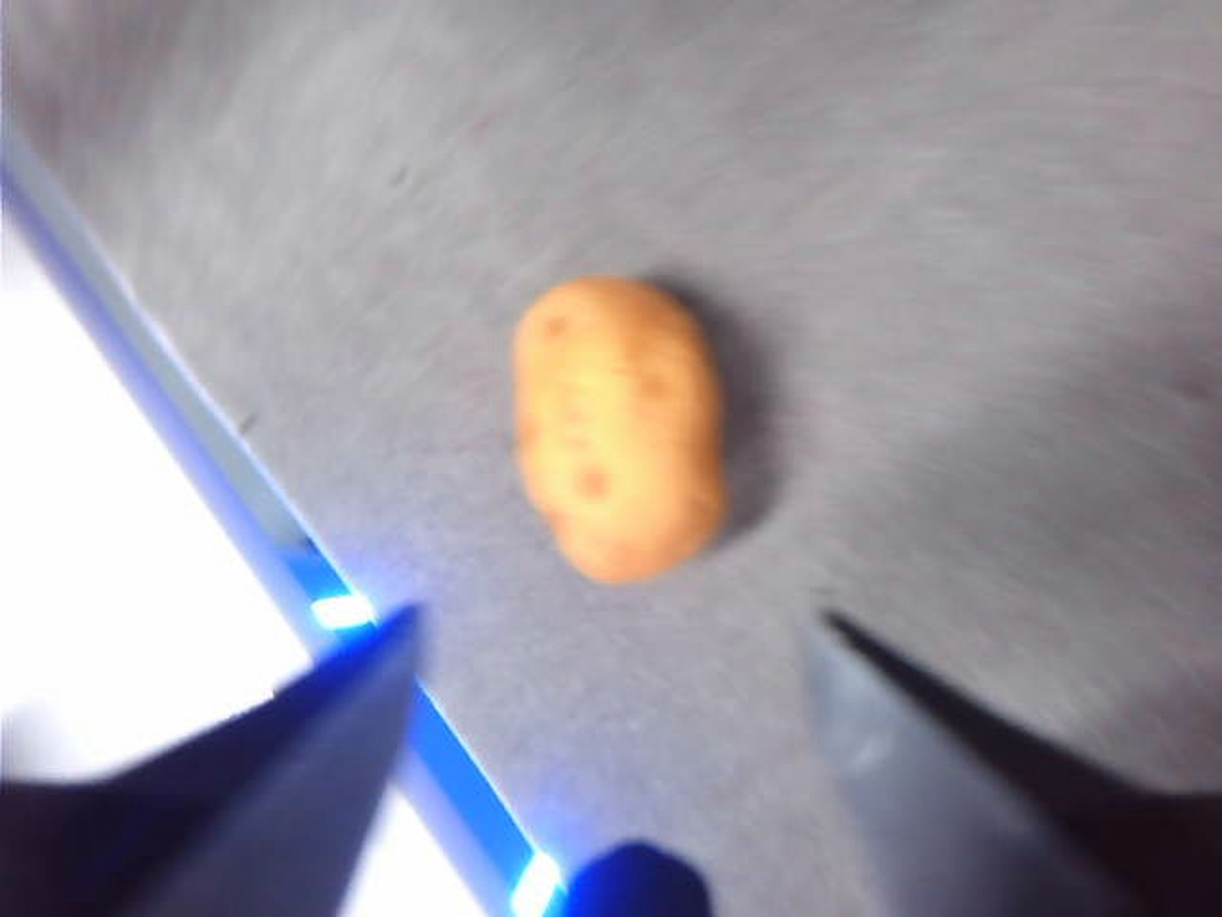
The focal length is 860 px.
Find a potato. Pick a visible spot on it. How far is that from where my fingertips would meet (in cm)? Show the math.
Where the fingertips would meet: pixel (625, 622), depth ≈ 13.4 cm
Potato: pixel (613, 362), depth ≈ 24.7 cm
Forward = object depth − fingertip depth = 24.7 − 13.4 = 11.3 cm
Right of the fingertips ≈ -0.3 cm
Down from the fingertips ≈ -5.3 cm
Straight-line distance = √(forward² + right² + down²) = √(11.3² + (-0.3)² + (-5.3)²) = 12.5 cm
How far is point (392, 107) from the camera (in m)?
0.310
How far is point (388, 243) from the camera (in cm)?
31.0
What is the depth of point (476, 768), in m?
0.300
